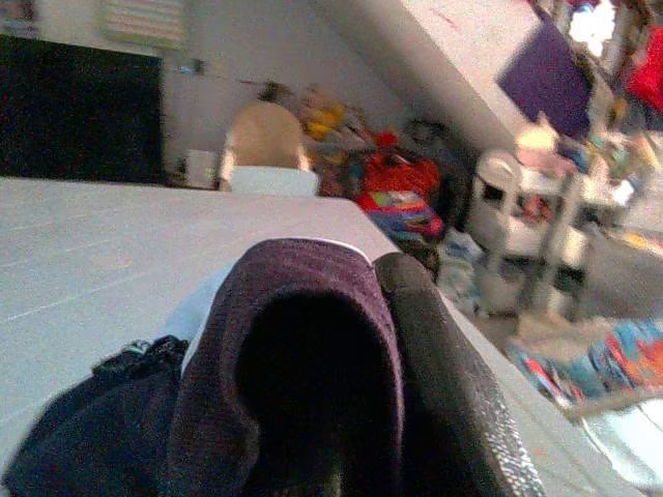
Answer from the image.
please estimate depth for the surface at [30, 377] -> About 0.298 m.
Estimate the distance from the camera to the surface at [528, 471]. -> About 0.057 m.
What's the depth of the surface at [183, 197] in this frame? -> About 0.843 m.
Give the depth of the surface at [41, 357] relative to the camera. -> About 0.319 m.
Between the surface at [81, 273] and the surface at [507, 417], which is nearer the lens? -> The surface at [507, 417].
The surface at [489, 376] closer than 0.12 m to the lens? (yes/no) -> Yes.
